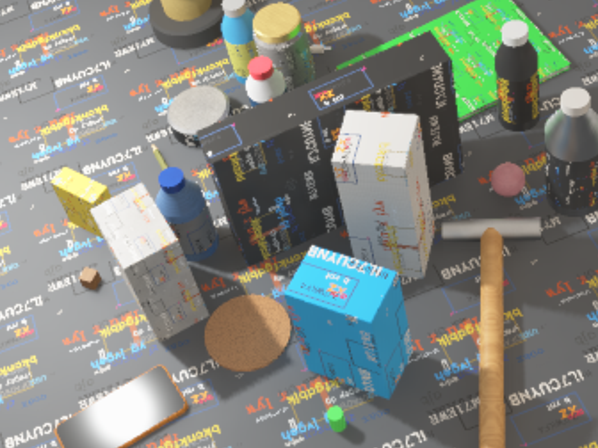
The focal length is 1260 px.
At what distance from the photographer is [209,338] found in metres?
1.466

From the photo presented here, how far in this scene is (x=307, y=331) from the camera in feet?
4.414

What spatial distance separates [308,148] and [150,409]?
34.4 cm

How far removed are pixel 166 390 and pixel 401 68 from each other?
1.469ft

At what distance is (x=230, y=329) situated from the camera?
1.469 metres

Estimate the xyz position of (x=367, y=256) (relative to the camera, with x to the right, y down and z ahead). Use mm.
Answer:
(79, 38, 1463)

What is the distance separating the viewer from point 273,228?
1.488 m

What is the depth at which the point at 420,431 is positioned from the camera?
1357mm

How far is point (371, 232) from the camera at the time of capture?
1420 mm

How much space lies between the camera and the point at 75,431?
141.6 cm

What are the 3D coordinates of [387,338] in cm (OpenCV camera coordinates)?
(9.1, 11.9, 132.0)

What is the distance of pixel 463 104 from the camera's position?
160.8 cm

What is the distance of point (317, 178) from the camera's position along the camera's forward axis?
57.25 inches

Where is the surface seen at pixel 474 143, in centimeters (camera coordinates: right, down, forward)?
(21.6, -10.0, 157.9)
